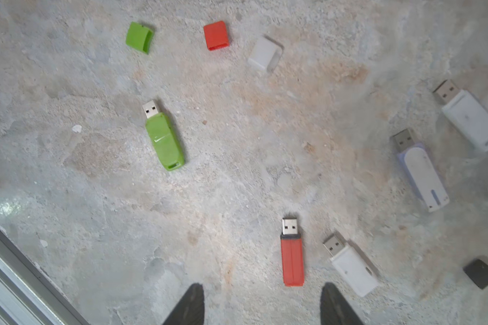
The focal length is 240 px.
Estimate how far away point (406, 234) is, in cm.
19.3
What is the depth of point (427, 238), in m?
0.191
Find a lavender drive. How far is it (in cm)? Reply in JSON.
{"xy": [419, 173], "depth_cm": 17.9}
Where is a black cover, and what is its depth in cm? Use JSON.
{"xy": [480, 273], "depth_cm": 18.3}
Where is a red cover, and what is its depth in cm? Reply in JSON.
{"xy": [215, 34], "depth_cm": 19.2}
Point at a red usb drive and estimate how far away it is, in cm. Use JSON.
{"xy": [292, 256], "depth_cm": 19.8}
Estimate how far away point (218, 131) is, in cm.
20.5
